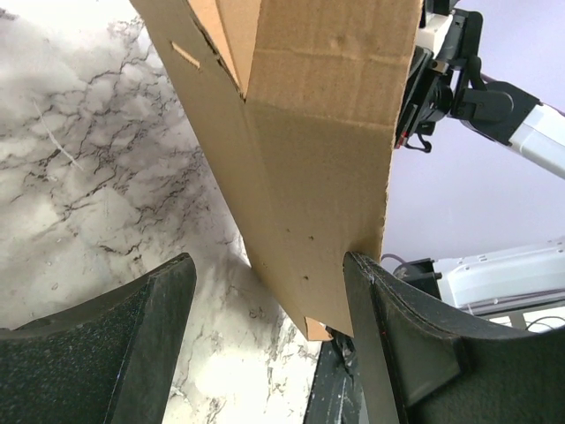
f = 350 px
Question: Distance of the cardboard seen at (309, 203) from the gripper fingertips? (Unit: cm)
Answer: 3 centimeters.

